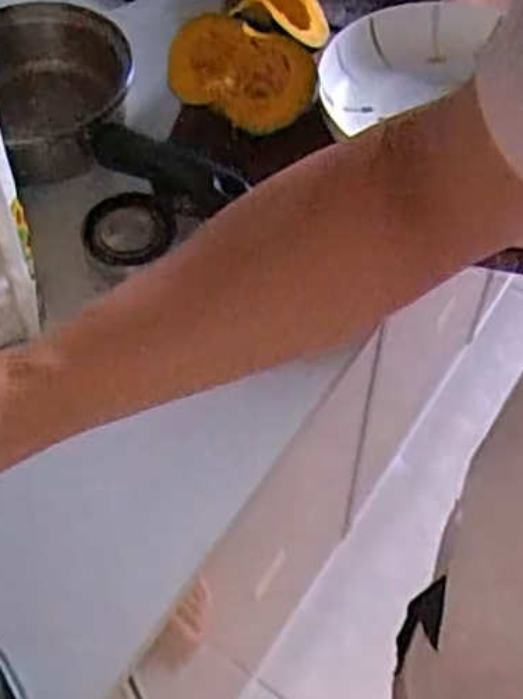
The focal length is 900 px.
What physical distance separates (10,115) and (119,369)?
485 mm

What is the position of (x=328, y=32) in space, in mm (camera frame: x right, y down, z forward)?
(56, -266, 728)

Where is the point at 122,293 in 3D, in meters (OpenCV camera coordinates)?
(-0.059, -0.024, 0.379)

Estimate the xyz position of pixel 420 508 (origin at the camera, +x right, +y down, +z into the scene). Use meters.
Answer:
(0.246, 0.241, 1.462)

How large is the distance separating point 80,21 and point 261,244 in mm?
456

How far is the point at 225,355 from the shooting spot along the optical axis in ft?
1.308

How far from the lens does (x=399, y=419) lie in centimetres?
138.2

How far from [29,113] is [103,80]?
0.241 ft

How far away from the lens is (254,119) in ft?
2.144

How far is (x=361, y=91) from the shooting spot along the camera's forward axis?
707mm

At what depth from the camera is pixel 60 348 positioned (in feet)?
1.200

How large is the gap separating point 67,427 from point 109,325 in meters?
0.046

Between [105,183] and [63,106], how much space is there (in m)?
0.144

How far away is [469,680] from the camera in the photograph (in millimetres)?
371

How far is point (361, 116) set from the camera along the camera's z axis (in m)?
0.708

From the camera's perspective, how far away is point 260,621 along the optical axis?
50.32 inches

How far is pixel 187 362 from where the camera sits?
39.3 cm
